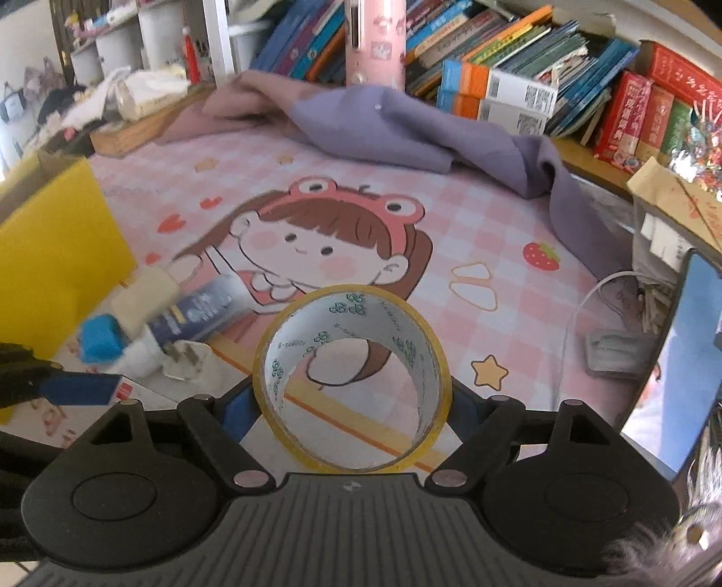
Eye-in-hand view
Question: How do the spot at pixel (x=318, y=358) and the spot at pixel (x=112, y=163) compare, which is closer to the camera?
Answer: Looks like the spot at pixel (x=318, y=358).

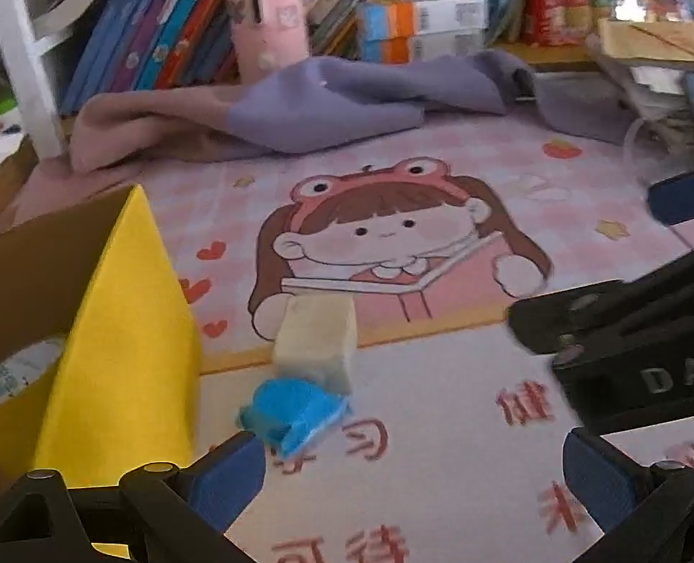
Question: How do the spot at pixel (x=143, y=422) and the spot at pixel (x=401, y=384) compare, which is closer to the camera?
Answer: Looks like the spot at pixel (x=143, y=422).

